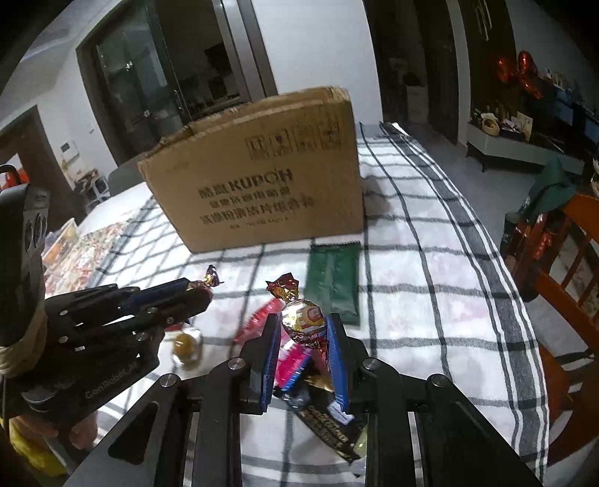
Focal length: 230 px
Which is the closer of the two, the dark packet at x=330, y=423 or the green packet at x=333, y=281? dark packet
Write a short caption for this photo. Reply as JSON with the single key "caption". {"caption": "A robot gripper holds a wrapped candy above a checked tablecloth, with a cardboard box behind it."}
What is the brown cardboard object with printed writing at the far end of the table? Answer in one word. Box
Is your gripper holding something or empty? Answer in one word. Holding
